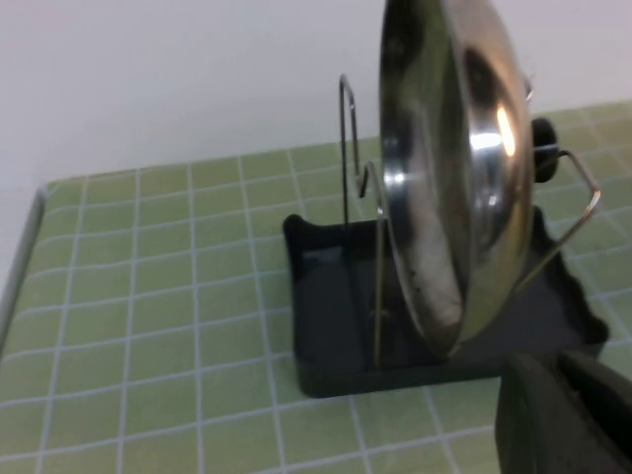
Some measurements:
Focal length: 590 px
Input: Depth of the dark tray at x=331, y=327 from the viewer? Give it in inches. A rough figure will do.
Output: 18 inches.
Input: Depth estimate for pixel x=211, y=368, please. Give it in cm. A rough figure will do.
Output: 43 centimeters.
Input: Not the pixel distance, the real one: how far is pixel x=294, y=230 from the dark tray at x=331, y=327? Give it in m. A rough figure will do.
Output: 0.09 meters.
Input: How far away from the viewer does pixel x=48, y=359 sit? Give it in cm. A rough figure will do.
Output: 44 centimeters.
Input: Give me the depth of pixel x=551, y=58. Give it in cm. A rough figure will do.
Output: 59 centimeters.
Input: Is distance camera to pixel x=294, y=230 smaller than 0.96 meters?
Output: Yep.
